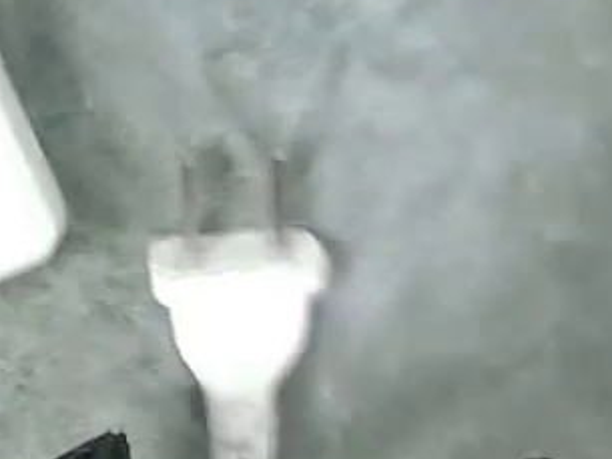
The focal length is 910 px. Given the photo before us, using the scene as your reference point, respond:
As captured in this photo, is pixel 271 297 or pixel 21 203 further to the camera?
pixel 271 297

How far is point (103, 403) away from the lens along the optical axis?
0.452 ft

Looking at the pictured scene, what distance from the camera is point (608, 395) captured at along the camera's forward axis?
0.155 m

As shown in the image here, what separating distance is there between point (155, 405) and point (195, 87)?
5.0 centimetres

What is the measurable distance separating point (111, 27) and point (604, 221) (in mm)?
79

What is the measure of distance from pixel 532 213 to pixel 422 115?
0.077ft

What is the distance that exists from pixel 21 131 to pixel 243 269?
38mm

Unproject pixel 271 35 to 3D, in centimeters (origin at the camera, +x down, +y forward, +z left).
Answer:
(-2.7, 12.9, 0.5)

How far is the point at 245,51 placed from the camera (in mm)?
129

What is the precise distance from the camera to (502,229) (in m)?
0.143

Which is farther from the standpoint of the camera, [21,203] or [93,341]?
[93,341]

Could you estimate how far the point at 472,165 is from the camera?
14.0 cm

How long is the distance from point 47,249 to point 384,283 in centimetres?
5.4

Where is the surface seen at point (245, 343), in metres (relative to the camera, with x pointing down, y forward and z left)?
(0.017, 0.133, 0.009)

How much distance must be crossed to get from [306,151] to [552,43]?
0.037m

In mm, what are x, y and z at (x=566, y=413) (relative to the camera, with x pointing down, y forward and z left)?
(30, 154, -42)

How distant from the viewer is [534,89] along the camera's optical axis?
0.138 m

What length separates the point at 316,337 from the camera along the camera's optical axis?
5.61 inches

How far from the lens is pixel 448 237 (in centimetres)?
14.2

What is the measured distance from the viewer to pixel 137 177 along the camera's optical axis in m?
0.130
